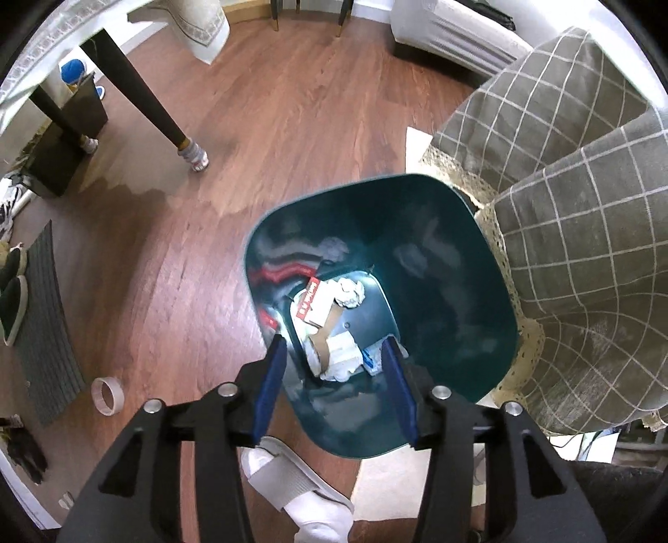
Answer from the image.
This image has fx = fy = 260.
Which is closer: pixel [376, 209], pixel [537, 282]?
[A] pixel [537, 282] [B] pixel [376, 209]
A
Estimate the distance between the camera and pixel [203, 195].
[A] 0.504 m [B] 0.769 m
A
How far is pixel [277, 375] from me, looking through this camera?
[A] 0.058 m [B] 0.097 m
B
Determine the distance from pixel [358, 229] to pixel [537, 282].
[A] 0.141 m [B] 0.087 m [C] 0.227 m [D] 0.054 m
C
Say how far pixel [518, 104] is from pixel [224, 328].
[A] 1.122 m [B] 0.550 m [C] 0.269 m [D] 0.132 m
B
distance from camera to pixel [224, 328]?
[A] 0.249 m [B] 0.791 m [C] 0.444 m [D] 1.410 m
C
How far does pixel [358, 229] lie from the point of view of this shot?
[A] 0.331 m [B] 0.161 m [C] 0.038 m [D] 0.078 m
A
Determine the distance from pixel [277, 375] to pixel [376, 209].
[A] 0.158 m [B] 0.231 m
B
